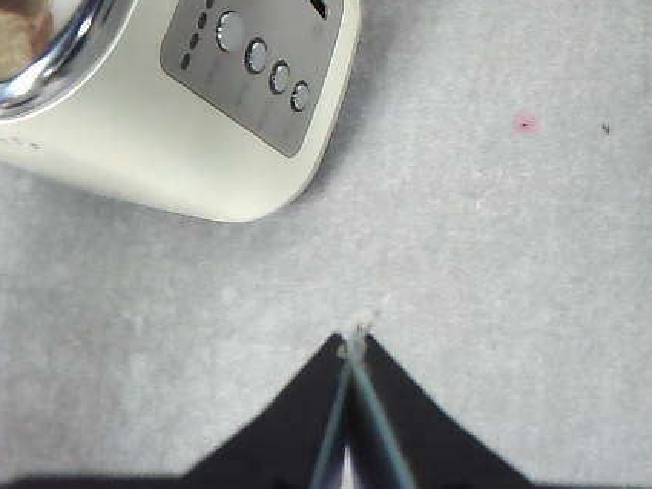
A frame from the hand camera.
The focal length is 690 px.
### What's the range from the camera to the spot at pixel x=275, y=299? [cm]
36cm

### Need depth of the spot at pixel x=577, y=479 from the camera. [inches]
12in

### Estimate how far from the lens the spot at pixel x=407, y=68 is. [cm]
36cm

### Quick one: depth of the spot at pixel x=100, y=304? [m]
0.41m

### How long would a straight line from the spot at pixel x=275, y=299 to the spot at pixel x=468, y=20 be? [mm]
176mm

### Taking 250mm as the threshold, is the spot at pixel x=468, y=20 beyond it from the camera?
yes

